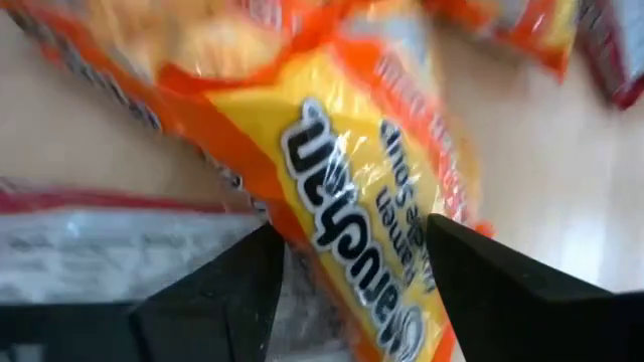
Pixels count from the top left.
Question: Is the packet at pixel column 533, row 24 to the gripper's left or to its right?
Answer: right

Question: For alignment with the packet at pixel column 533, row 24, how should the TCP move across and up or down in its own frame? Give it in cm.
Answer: right by 11.3 and up by 7.5

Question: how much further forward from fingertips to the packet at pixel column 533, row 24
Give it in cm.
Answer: 11.4

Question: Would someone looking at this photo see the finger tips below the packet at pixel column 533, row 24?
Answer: yes

